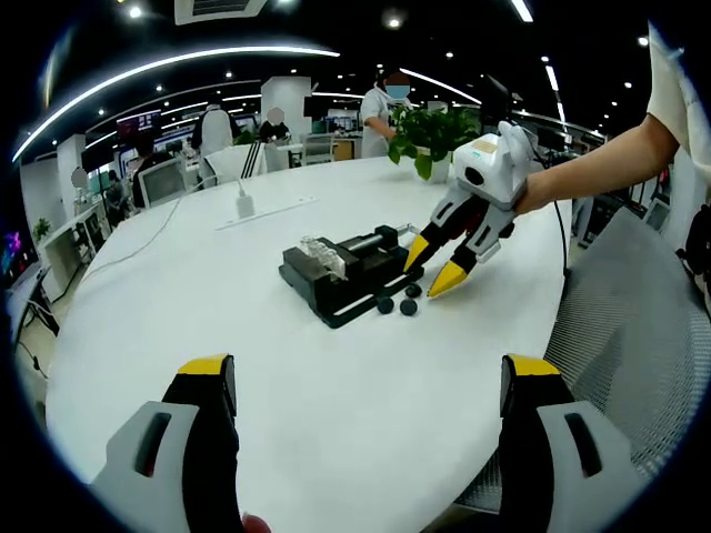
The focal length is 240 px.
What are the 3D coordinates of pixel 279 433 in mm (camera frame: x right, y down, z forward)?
(-62, 128, 129)

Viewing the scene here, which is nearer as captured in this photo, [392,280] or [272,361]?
[272,361]

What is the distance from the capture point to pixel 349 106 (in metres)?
5.13

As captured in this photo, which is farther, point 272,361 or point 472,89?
point 472,89

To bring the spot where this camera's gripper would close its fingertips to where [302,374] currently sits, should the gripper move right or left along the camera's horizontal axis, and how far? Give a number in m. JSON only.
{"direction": "left", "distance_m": 0.056}

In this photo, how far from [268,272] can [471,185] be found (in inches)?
11.06

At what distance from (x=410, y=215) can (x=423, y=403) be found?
0.41 m

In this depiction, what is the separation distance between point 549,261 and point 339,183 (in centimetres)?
66.3

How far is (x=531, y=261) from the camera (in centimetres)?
33.3

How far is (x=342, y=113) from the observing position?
5.17 meters

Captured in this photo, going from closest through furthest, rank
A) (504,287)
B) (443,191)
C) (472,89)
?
(504,287) < (443,191) < (472,89)

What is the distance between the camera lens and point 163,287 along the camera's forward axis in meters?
0.27

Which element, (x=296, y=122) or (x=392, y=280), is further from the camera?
(x=296, y=122)

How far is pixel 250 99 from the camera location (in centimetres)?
453.5

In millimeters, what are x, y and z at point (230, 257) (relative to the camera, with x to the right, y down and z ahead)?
(-223, -3, 349)

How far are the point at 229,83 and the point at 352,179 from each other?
565.6cm

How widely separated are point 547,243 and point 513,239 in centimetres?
9.2

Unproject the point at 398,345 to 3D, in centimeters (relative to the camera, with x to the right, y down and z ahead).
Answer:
(3.2, 8.1, 20.7)

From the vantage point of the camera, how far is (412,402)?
0.512 ft

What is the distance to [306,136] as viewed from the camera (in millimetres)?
2790

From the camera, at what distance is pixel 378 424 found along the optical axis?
141 mm

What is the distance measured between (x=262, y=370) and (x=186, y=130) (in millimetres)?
6210

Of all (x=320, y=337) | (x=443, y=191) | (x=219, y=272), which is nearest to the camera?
(x=320, y=337)

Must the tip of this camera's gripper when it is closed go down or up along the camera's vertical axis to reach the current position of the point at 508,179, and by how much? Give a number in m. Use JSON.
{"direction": "up", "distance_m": 0.135}

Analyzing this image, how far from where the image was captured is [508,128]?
0.17 m

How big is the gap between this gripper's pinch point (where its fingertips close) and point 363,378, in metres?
0.07

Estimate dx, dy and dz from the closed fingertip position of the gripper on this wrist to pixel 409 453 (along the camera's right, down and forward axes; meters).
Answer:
(0.028, 0.076, 0.003)
